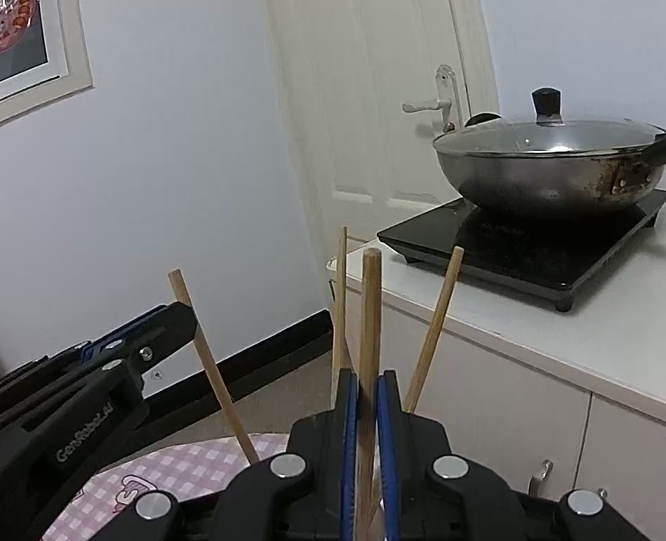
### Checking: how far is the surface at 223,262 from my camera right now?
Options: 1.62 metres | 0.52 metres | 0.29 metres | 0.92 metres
1.62 metres

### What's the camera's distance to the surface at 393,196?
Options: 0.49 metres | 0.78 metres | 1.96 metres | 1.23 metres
1.23 metres

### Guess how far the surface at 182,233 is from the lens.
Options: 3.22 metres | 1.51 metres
1.51 metres

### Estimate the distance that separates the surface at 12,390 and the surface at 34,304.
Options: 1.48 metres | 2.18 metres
1.48 metres

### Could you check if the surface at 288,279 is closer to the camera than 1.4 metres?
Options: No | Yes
No

